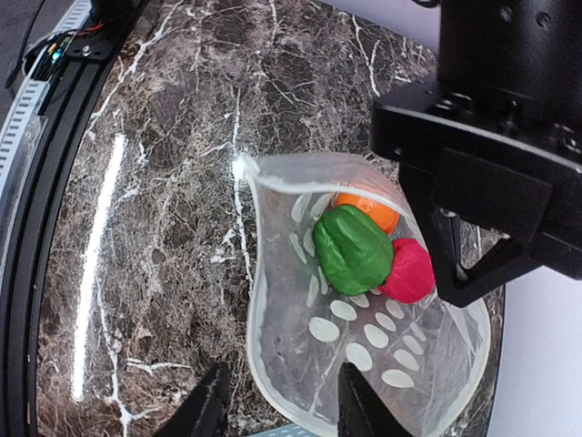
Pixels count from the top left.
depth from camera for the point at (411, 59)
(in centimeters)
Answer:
52 centimetres
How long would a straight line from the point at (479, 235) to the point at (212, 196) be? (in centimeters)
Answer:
44 centimetres
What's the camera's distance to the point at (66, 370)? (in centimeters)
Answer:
26 centimetres
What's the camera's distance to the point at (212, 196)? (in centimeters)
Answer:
35 centimetres
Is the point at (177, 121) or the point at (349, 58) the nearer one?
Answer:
the point at (177, 121)
